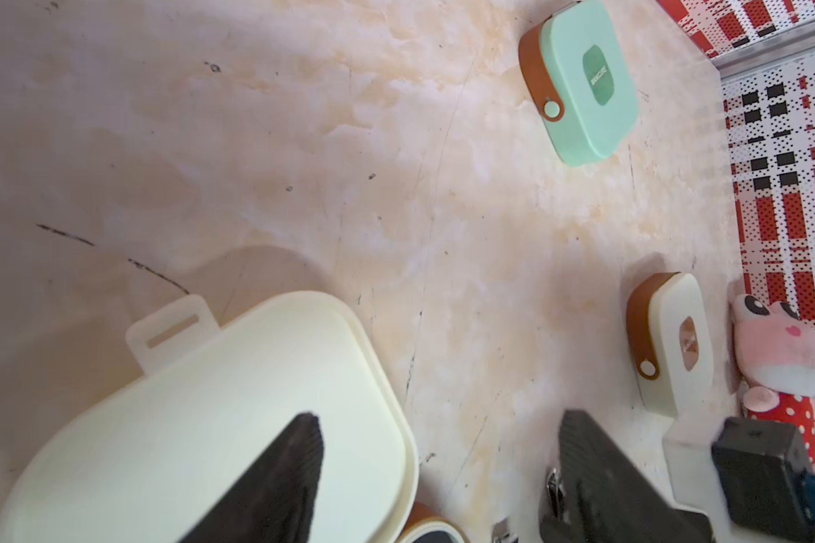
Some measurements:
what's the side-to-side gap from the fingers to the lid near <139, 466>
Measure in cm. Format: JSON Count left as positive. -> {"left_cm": 9.4}
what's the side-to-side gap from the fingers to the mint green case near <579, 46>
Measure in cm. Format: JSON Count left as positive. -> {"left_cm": -10.2}
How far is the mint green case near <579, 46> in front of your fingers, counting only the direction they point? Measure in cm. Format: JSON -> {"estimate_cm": 23.9}
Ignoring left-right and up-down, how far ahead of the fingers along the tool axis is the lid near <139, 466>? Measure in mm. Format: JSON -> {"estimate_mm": 12}
